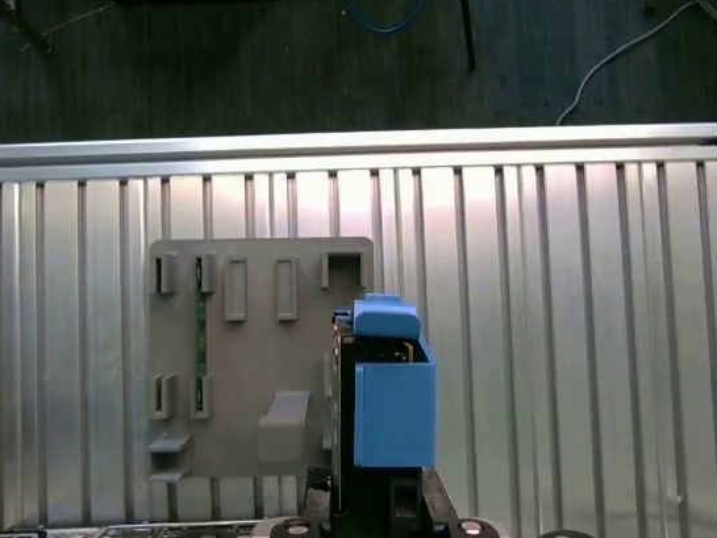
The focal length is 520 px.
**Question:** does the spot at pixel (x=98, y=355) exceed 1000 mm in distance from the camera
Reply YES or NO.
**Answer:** NO

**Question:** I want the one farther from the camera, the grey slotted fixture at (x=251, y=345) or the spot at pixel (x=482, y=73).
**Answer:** the spot at pixel (x=482, y=73)

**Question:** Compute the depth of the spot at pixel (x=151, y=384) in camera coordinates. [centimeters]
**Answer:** 44.5 cm

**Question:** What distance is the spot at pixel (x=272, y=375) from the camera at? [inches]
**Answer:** 18.6 in

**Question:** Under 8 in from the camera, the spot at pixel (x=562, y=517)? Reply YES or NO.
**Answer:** NO

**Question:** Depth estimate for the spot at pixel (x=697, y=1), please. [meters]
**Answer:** 1.413 m

